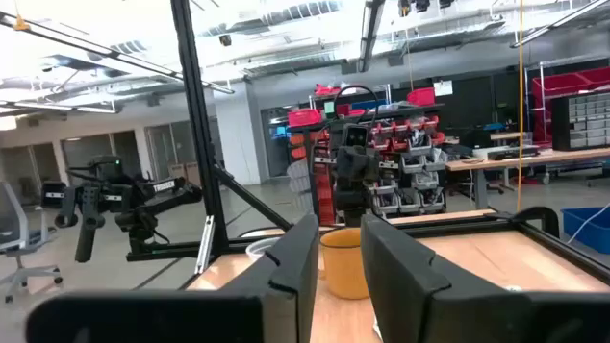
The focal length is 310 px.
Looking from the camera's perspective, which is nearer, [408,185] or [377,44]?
[408,185]

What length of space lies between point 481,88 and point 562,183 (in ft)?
5.128

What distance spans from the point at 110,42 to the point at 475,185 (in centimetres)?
443.8

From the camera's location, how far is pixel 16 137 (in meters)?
4.819

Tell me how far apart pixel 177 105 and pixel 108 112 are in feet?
3.605

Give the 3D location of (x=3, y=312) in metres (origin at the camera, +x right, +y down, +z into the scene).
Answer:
(-2.557, 1.199, 2.638)

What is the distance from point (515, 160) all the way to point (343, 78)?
3.564 metres

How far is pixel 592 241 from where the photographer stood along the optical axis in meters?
2.230

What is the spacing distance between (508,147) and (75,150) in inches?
230.25

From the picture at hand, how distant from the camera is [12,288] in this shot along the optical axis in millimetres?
2930

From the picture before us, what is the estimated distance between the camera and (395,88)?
4.789 metres

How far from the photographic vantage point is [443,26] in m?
4.406

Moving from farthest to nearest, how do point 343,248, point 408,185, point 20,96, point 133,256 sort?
point 20,96 > point 408,185 > point 133,256 > point 343,248

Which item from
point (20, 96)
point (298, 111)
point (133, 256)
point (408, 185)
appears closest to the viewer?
point (133, 256)

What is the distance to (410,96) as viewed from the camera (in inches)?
94.00

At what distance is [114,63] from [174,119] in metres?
1.214

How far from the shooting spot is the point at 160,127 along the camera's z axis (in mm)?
5260

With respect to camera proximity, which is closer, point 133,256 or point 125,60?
point 133,256

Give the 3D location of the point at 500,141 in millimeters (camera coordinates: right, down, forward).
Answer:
(2216, -338, 3483)

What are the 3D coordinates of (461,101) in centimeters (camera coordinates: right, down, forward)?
(199.4, -89.6, 394.1)

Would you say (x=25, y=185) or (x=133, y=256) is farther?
(x=25, y=185)

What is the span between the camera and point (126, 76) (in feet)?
15.692

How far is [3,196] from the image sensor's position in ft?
8.319
